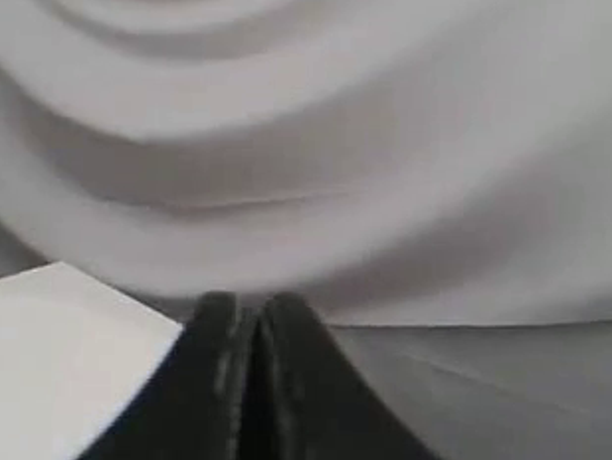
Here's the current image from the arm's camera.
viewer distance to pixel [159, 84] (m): 1.38
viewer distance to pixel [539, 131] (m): 1.13
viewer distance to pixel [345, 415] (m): 0.09
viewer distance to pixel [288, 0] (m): 1.24
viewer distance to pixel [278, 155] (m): 1.33
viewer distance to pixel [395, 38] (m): 1.19
